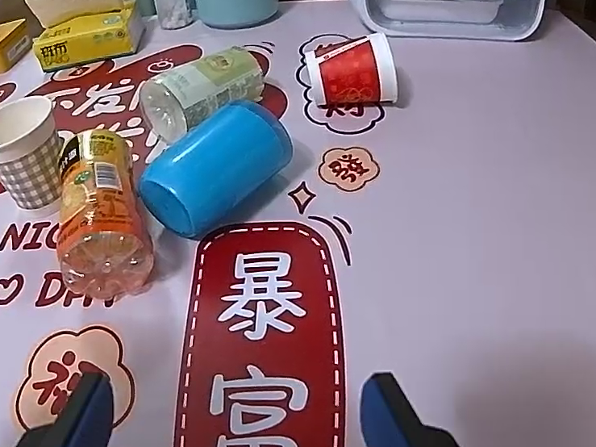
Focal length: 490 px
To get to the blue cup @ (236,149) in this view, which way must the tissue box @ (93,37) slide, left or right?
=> right
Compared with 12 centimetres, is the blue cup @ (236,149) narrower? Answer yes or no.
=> yes
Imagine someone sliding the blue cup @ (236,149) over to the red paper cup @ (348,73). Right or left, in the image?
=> right
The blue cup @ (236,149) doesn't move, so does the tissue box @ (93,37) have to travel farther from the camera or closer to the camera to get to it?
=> closer
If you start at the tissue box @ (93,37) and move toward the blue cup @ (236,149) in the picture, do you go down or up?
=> down
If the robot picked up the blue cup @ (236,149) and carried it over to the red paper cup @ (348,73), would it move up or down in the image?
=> up
